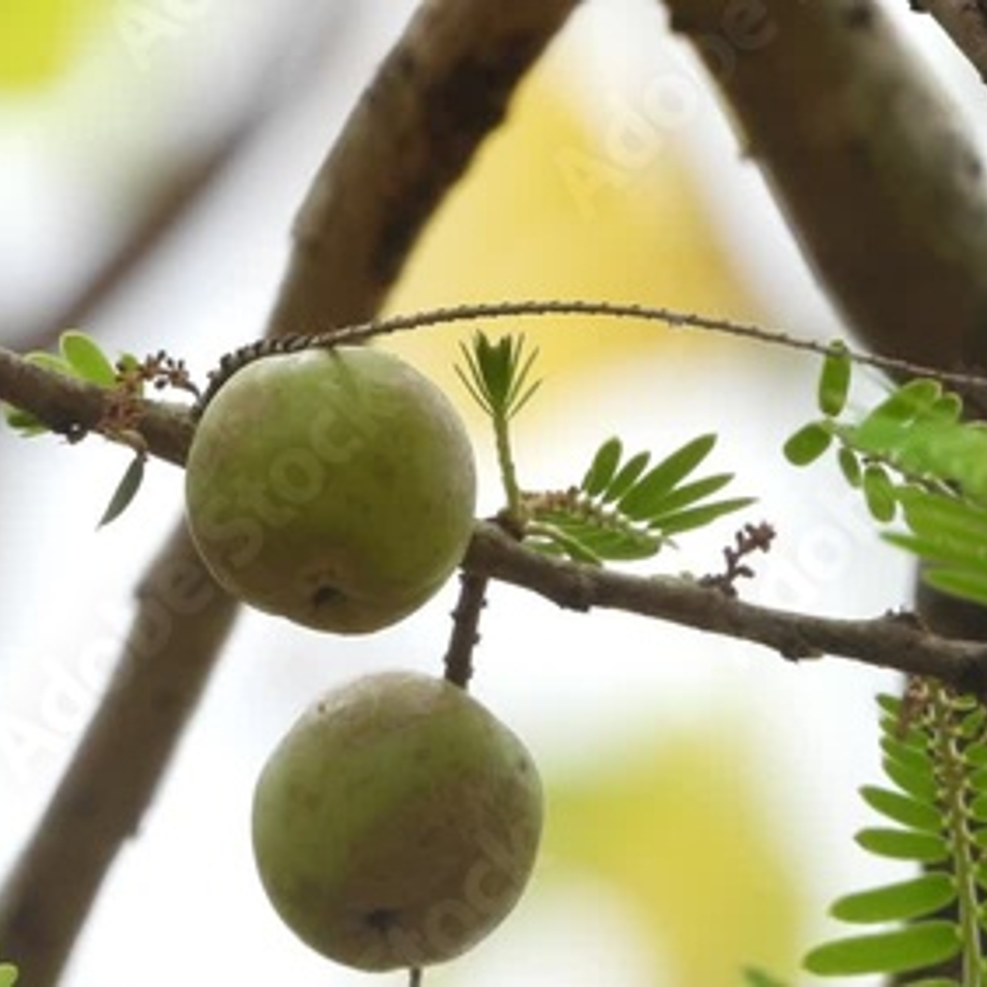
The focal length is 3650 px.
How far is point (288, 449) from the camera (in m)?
0.28
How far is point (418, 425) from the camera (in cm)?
28.2
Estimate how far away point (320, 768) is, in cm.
29.8
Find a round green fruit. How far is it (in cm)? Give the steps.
Location: (397, 824)
Edge pixels: (316, 950), (474, 701)
Size in pixels = √((474 − 316)² + (950 − 701)²) = 295 px
Real size ≈ 2.4 cm
Distance = focal length × real size / size in pixels = 3650 × 2.4 / 295 = 29.7 cm
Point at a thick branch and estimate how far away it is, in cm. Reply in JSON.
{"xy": [180, 432], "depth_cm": 29.5}
